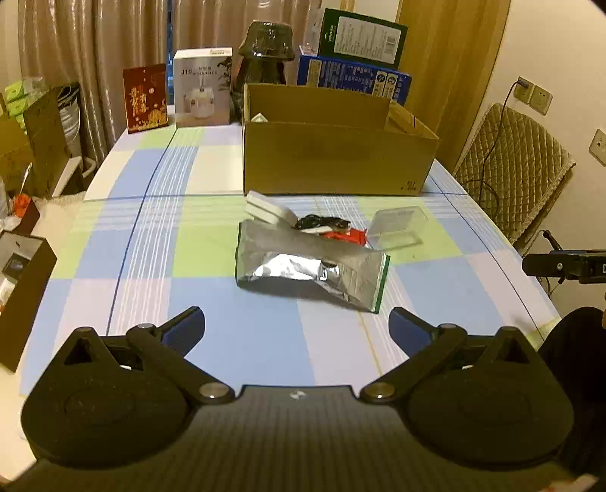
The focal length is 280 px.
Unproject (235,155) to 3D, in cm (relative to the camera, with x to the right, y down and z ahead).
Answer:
(-12.4, -17.1, 54.2)

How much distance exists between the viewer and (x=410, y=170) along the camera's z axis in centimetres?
47.0

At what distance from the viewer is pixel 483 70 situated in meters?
0.786

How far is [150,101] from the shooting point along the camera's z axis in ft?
1.745

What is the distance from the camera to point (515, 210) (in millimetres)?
765

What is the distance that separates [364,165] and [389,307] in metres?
0.238

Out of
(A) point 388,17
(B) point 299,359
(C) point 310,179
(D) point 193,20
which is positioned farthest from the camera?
(D) point 193,20

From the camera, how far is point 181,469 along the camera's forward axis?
0.113 feet

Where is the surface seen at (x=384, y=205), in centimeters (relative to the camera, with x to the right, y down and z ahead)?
(15.5, -6.2, 48.6)

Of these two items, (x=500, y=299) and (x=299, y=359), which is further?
(x=500, y=299)

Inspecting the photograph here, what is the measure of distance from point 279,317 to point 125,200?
12.91 inches

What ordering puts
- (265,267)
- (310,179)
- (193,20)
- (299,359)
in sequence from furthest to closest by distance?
(193,20), (310,179), (265,267), (299,359)

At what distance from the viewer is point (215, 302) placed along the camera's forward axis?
0.305 metres

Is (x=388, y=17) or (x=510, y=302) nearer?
(x=510, y=302)

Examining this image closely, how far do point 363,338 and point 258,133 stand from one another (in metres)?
0.300

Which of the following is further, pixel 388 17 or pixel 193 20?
pixel 193 20

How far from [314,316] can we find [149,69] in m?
0.595

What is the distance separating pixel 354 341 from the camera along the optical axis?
29.0 centimetres

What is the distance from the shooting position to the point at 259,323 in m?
0.293

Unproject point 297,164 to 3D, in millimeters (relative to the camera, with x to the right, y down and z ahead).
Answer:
(-1, -118, 425)

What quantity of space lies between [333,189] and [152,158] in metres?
0.363

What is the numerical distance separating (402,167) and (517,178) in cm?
65.4

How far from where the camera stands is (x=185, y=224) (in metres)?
0.390
